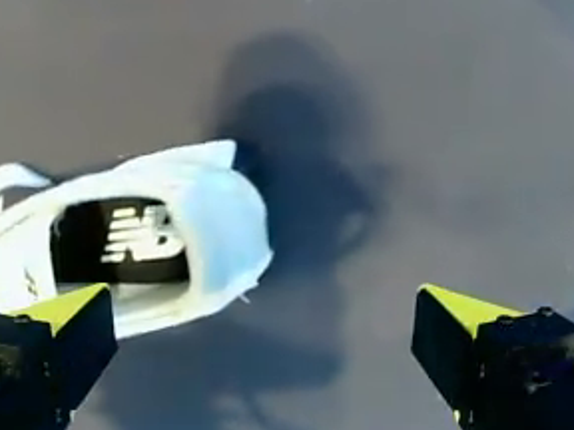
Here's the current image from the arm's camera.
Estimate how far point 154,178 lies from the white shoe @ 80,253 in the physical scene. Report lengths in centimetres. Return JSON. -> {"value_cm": 9.4}
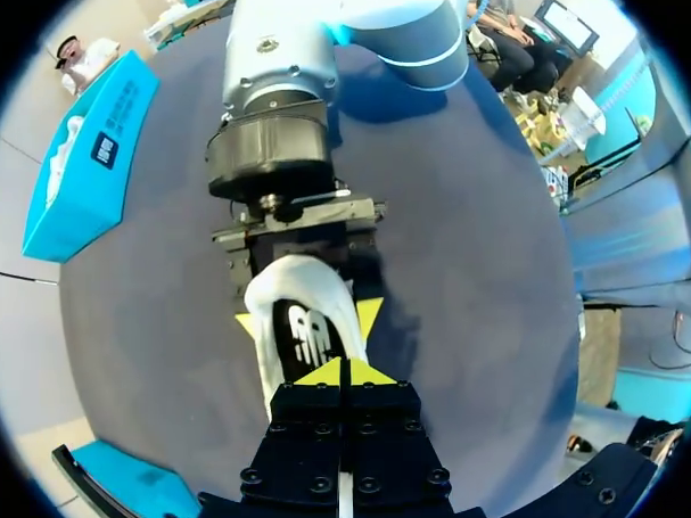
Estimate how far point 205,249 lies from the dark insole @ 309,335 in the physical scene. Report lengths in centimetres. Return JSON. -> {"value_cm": 16.0}
